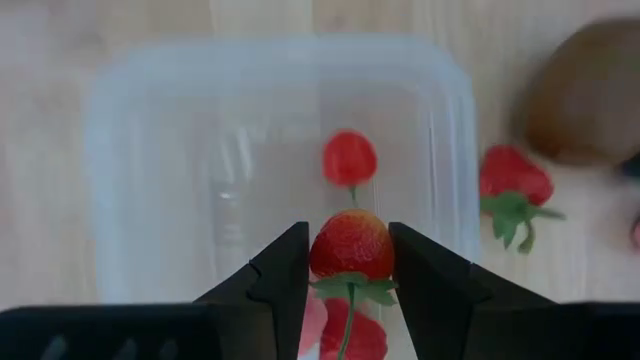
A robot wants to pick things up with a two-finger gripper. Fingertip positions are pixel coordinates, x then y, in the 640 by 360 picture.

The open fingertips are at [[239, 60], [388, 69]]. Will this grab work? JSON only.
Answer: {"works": false, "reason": "misses"}

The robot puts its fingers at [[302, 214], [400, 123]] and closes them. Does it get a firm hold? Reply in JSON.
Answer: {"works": true}

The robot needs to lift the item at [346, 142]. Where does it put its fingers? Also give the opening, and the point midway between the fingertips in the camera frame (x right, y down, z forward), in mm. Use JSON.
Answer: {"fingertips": [[336, 211], [351, 110]], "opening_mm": 47, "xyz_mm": [10, -10, 150]}

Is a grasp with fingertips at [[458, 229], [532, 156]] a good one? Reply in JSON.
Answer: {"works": true}

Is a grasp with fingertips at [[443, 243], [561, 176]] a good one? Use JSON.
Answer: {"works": true}

